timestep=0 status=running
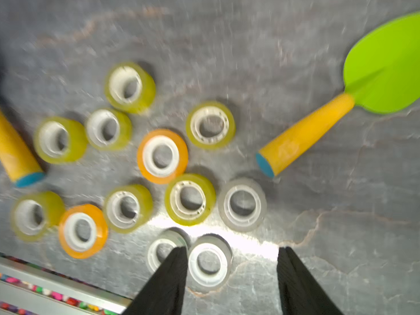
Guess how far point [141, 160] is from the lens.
roughly 8.4 inches
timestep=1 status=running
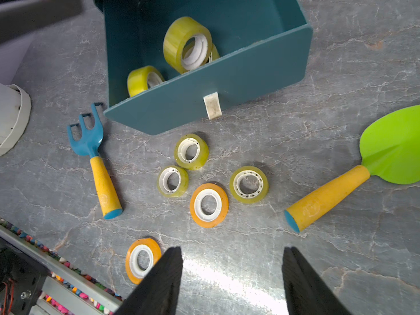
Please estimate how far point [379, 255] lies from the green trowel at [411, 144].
roughly 4.7 inches
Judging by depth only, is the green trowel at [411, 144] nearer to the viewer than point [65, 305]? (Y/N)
Y
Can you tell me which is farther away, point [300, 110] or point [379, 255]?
point [300, 110]
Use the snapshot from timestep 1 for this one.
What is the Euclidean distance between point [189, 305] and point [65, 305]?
roughly 8.2 inches
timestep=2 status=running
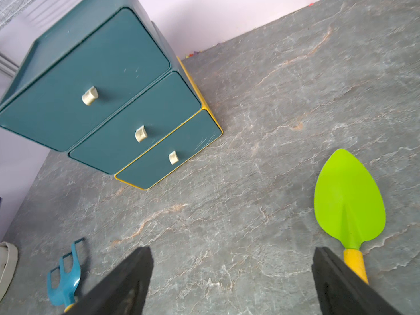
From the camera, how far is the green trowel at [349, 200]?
roughly 8.5 inches
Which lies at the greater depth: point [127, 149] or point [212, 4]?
point [212, 4]
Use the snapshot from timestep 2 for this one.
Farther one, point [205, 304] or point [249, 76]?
point [249, 76]
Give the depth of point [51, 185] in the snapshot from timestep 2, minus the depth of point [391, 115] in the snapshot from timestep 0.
16.4 inches
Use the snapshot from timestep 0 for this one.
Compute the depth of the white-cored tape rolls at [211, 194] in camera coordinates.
roughly 7.7 inches
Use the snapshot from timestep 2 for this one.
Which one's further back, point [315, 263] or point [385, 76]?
point [385, 76]
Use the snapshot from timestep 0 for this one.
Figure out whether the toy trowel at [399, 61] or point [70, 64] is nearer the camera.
the toy trowel at [399, 61]
